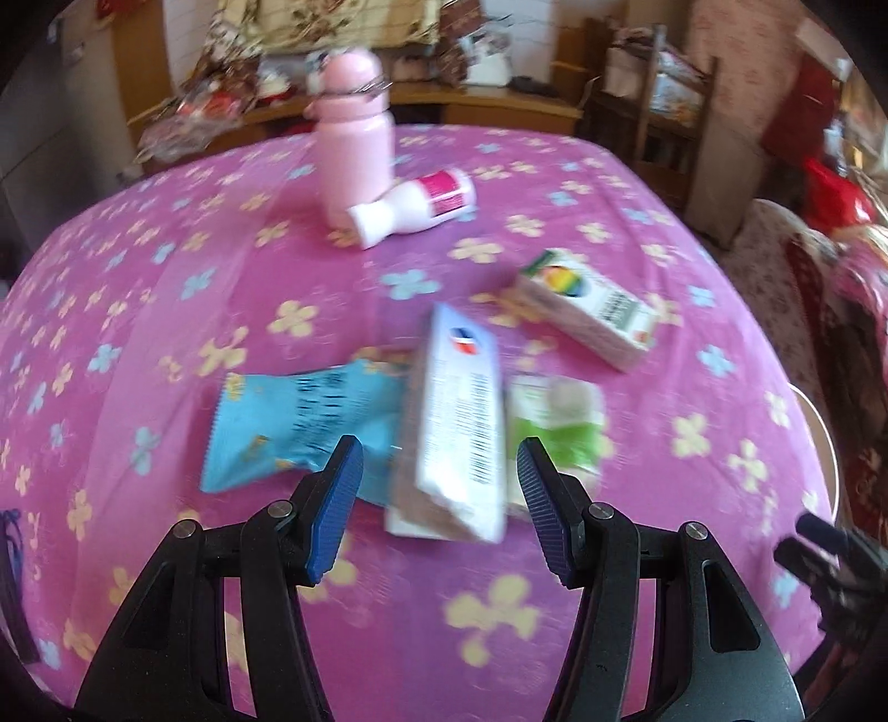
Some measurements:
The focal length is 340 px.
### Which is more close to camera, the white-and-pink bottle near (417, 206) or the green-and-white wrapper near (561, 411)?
the green-and-white wrapper

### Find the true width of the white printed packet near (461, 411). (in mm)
approximately 52 mm

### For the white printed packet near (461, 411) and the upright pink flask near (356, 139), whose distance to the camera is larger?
the upright pink flask

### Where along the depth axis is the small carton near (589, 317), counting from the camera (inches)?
approximately 8.4 in

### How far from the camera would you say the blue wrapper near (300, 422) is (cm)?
approximately 16.8 cm

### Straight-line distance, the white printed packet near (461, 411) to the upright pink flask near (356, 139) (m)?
approximately 0.228 m

